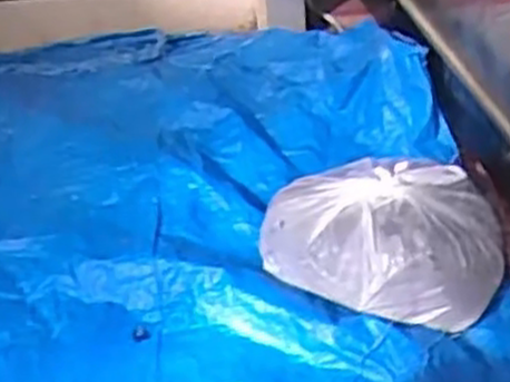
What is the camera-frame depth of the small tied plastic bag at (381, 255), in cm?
104.3
